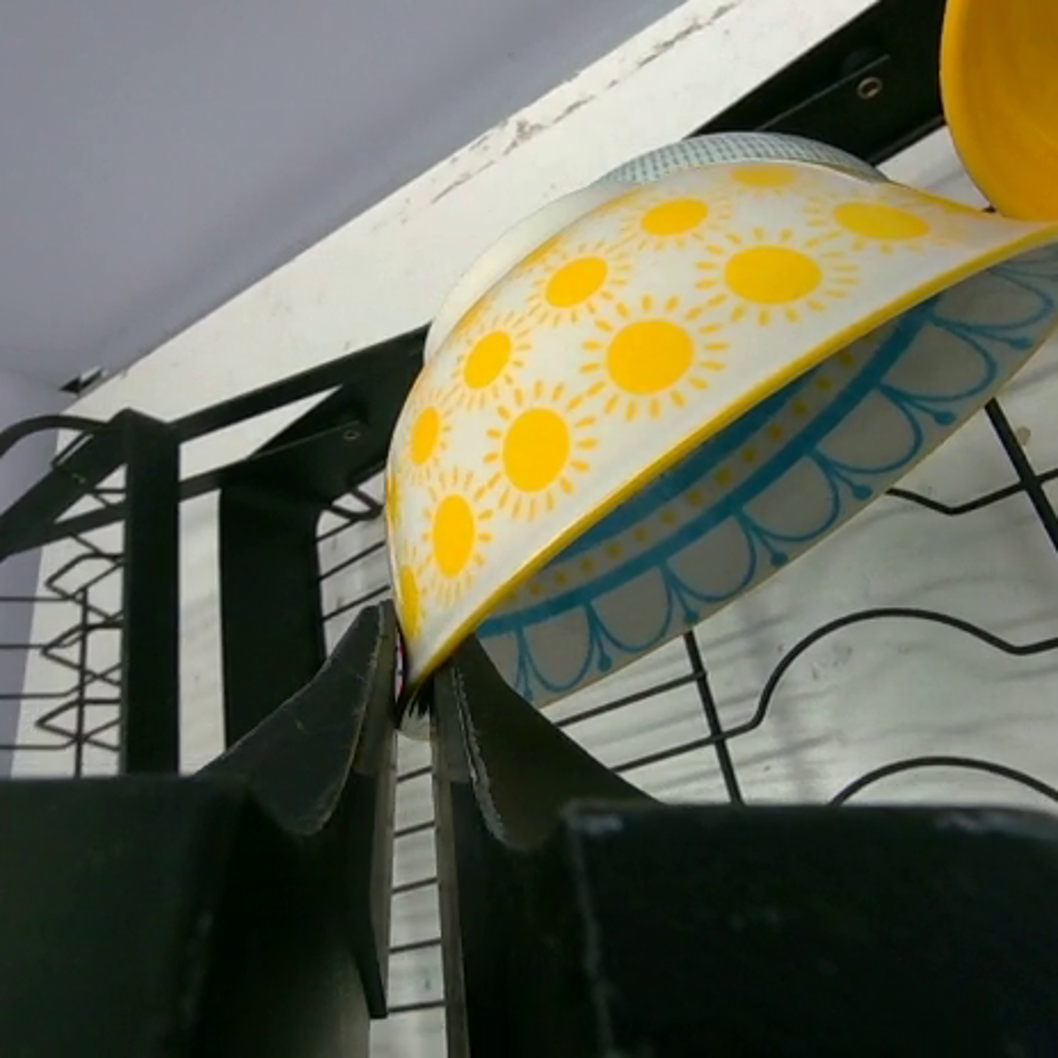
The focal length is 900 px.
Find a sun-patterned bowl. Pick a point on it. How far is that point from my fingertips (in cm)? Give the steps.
Where the fingertips would meet: at (414, 632), depth ≈ 14.9 cm
Sun-patterned bowl: at (736, 348), depth ≈ 9.2 cm
Forward = object depth − fingertip depth = 9.2 − 14.9 = -5.7 cm
Right of the fingertips ≈ 3.4 cm
Down from the fingertips ≈ -3.6 cm
Distance = √(forward² + right² + down²) = √((-5.7)² + 3.4² + (-3.6)²) = 7.6 cm
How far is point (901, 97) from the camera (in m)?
0.224
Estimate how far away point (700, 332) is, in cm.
9.6
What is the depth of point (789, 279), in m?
0.095
